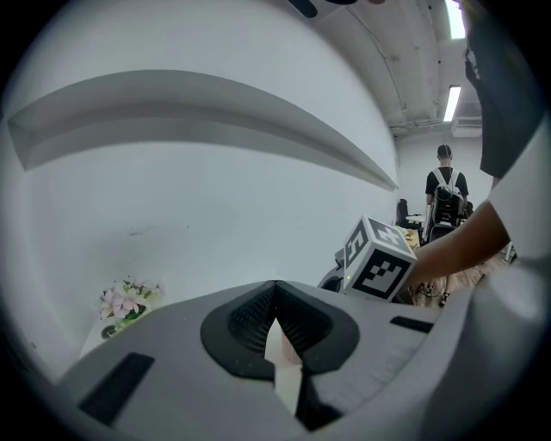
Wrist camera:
(1) whats closer to the camera the spot at 331,249 or the spot at 208,178
Solution: the spot at 208,178
(2) Which is the far one, the spot at 381,213 or the spot at 187,177?
Solution: the spot at 381,213
(3) Give the depth of the spot at 212,164 relative to the camera. Use centimetres. No need to be exact.
Solution: 40 cm
(4) How far back from the lens is the spot at 219,224 in centimetres? No need to be exact.
Solution: 44 cm
(5) What's the distance to the spot at 177,204 from the camera position in centimetres? No need to be exact.
Solution: 36 cm
(6) distance the spot at 177,204 and the spot at 381,213
Use centimetres. No need to be exact.
Solution: 252 cm
(7) Estimate the real-world distance between the spot at 212,164 and the spot at 331,249. Use centimetres. No need to be exact.
Solution: 88 cm
